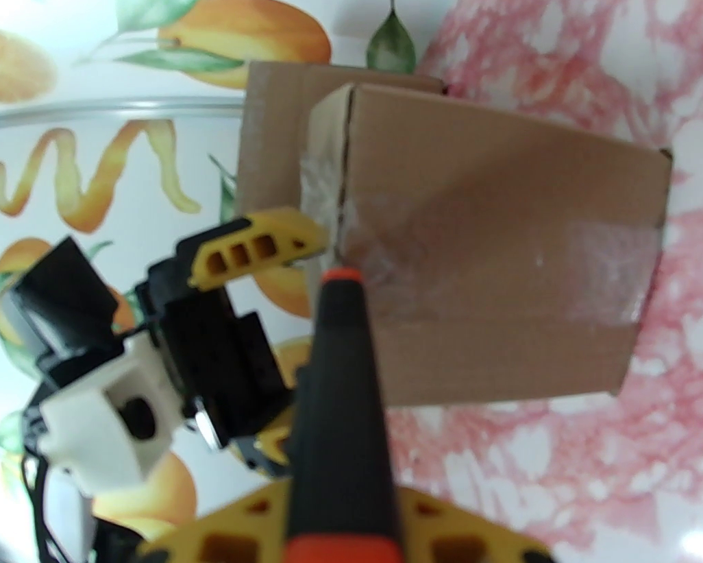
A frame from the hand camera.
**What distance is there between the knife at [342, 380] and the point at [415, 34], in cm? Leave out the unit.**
64.1

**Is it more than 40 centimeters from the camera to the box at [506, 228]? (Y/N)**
N

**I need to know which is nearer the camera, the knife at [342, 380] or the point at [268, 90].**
knife at [342, 380]

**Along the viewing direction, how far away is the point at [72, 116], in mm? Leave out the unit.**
756

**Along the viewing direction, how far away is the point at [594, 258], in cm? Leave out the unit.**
18.3

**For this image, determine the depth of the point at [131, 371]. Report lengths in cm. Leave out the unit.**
15.9

